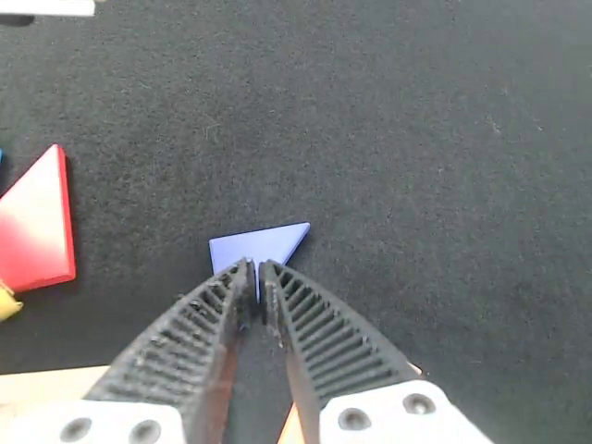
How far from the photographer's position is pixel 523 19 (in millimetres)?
282

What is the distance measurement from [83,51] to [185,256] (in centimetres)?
14.3

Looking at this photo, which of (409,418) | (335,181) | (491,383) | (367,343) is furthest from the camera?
(335,181)

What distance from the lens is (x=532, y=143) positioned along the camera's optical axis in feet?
0.777

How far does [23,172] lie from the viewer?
0.208m

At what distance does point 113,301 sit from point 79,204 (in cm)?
5.2

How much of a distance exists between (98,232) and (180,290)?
0.161ft

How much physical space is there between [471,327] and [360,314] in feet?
0.165

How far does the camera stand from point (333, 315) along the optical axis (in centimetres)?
10.6

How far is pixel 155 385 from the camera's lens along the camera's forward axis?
0.279 feet

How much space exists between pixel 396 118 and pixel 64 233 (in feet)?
0.591

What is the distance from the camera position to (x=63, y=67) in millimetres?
237

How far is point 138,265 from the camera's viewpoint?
0.191 m

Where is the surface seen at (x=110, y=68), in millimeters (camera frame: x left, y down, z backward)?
(102, -83, -239)

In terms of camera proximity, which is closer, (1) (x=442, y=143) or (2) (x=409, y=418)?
(2) (x=409, y=418)

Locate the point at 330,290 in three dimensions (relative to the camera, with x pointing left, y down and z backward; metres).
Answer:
(-0.018, 0.035, -0.192)

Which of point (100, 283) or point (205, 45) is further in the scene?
point (205, 45)

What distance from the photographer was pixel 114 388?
0.084m

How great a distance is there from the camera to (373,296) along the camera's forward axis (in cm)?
19.3

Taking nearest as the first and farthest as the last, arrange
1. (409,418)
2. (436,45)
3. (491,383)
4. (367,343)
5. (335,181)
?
(409,418)
(367,343)
(491,383)
(335,181)
(436,45)

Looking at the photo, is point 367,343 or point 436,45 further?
point 436,45

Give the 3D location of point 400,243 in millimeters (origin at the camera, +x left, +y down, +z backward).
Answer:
(-53, 14, -205)

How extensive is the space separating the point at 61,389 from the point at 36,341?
2.4cm
